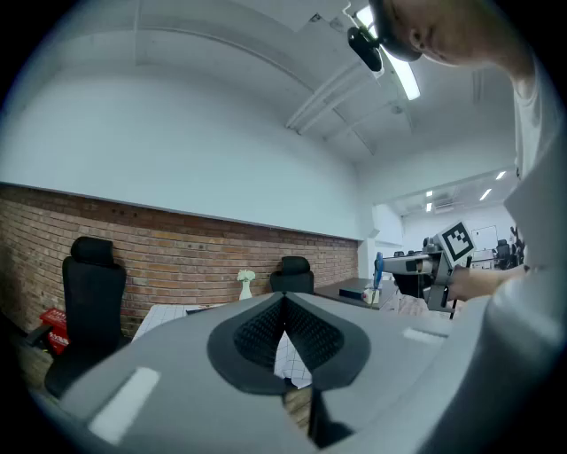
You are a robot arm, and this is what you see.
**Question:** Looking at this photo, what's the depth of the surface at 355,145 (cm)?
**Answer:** approx. 216.1 centimeters

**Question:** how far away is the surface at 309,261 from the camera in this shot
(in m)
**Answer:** approx. 1.544 meters

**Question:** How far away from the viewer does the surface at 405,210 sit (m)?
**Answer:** approx. 5.103 meters

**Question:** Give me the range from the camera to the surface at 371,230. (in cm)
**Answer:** approx. 218.1 centimeters

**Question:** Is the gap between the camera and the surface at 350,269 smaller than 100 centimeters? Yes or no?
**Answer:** no

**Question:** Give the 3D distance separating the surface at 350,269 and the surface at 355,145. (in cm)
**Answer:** approx. 228.9 centimeters

